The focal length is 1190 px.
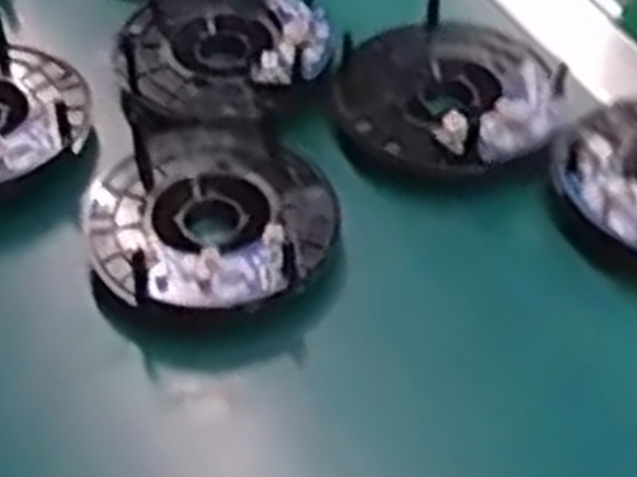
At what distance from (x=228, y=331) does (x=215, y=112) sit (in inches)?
4.35

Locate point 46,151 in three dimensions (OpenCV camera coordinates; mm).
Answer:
(-118, -37, 505)

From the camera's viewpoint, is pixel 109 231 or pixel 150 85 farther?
pixel 150 85

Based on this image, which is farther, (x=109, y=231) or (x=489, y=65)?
(x=489, y=65)

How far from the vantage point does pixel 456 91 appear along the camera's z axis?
0.550m

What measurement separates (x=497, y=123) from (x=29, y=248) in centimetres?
21.1

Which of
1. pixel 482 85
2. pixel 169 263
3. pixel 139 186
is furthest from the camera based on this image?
pixel 482 85

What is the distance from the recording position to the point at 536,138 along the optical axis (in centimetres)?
51.5

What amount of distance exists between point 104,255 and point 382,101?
0.477 feet

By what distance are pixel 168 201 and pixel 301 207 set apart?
2.20 inches

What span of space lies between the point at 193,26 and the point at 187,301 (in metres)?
0.169

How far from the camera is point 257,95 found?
532 millimetres

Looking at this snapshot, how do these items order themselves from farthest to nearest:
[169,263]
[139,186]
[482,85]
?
[482,85]
[139,186]
[169,263]

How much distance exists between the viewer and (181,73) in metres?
0.552

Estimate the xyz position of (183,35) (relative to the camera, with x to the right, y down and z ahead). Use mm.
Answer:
(-65, -98, 568)

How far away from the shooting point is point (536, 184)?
518mm

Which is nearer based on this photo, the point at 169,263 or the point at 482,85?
the point at 169,263

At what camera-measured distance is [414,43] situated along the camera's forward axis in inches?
22.27

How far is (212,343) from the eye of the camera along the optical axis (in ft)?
1.555

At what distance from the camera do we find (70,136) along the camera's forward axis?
51.4 centimetres

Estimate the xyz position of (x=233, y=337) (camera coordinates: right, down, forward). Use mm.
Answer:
(-34, 39, 474)

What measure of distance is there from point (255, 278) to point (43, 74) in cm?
16.5

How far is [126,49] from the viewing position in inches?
21.93
